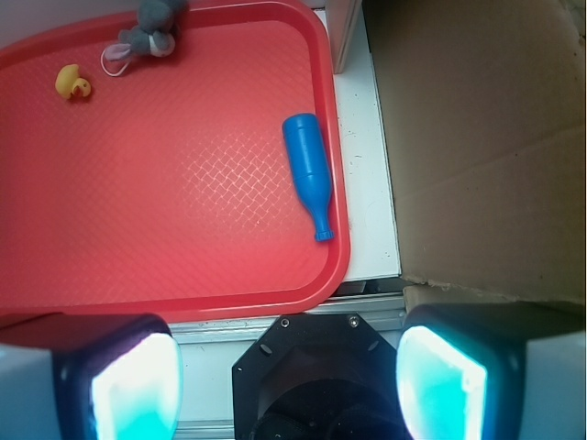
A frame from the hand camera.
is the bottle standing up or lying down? it's lying down on its side.
How far is point x=49, y=154 from me, looking through this camera? 29.4 cm
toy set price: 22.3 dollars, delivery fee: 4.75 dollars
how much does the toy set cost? the toy set costs 22.3 dollars.
Depth of the blue plastic bottle seen at x=307, y=173 from the viewer? 26.3 cm
Estimate how far point x=49, y=154 lies from the blue plastic bottle seen at x=307, y=173 in the physical scene. 26.4 cm
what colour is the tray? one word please red
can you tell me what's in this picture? a robot gripper is above a red tray holding a blue toy bottle, a little yellow duck and a grey plush toy, with some cardboard off to the right.
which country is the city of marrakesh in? marrakesh is in morocco.
Measure the straight-line distance from point x=175, y=171 to point x=236, y=177. 5.9 cm
